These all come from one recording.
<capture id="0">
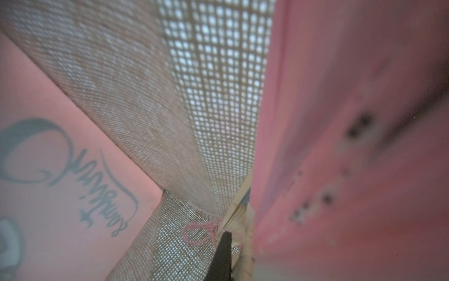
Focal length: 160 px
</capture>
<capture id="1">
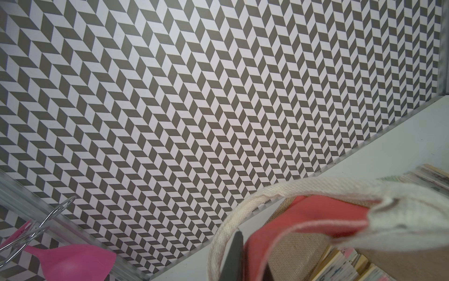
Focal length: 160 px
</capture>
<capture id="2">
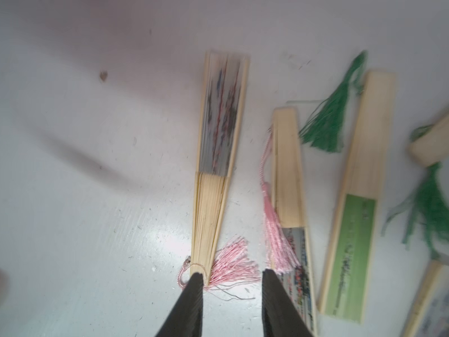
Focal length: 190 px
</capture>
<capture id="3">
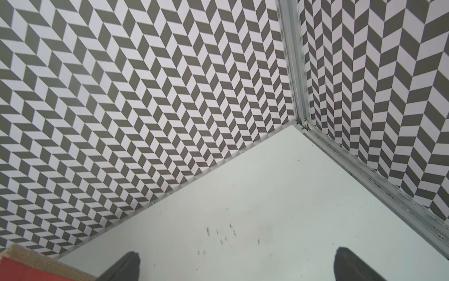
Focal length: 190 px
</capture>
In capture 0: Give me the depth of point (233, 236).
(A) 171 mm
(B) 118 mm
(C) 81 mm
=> A
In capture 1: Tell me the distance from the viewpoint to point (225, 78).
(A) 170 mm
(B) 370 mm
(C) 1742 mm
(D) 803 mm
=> B
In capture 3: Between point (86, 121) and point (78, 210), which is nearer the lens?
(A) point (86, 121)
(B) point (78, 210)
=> A
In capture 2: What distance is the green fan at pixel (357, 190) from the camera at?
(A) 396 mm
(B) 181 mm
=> B
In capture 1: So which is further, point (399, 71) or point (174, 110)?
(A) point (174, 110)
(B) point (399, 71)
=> B
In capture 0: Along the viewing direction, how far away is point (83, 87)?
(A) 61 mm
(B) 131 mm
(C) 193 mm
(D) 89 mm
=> D
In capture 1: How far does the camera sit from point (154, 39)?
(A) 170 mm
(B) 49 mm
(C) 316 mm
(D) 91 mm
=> C
